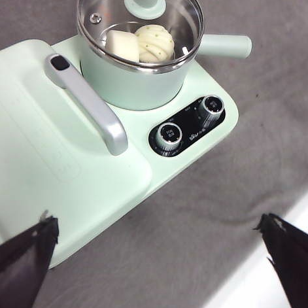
To center the curved chrome handle located at <87, 104> on the gripper's axis, what sideways and vertical motion is required?
(a) right: 82 mm, up: 6 mm
(b) left: 82 mm, up: 6 mm
b
Side offset from my fingertips to the flat griddle lid located at <26, 146>?
(a) left: 149 mm
(b) right: 149 mm
a
How much more must the gripper move forward for its fingers to be level with the flat griddle lid located at <26, 146>?
(a) 64 mm
(b) 114 mm
(c) 205 mm
(d) 369 mm
c
